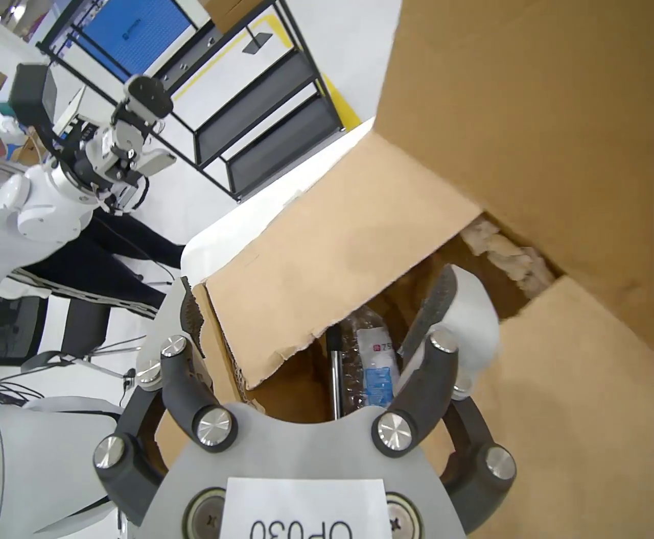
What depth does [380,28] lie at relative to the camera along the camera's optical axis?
4.696 ft

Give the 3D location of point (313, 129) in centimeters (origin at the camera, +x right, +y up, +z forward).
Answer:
(2.7, 77.3, 136.6)

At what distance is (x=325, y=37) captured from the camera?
1665 mm

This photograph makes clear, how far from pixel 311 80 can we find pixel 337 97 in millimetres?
409

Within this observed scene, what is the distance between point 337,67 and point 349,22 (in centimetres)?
45.1

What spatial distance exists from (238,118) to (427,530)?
1489 mm

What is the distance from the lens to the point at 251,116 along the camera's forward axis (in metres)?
1.184

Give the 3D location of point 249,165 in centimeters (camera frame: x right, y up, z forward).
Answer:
(-37.8, 62.4, 152.8)

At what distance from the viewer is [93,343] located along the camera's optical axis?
1.046 m

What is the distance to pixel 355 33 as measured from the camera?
1.540 m

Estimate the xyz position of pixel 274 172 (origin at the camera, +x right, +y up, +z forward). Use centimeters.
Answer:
(-20.8, 54.8, 144.8)

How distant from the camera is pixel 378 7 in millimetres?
1507

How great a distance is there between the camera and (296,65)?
117.0 centimetres

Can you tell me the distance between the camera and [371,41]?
1441mm

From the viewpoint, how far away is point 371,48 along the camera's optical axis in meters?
1.418
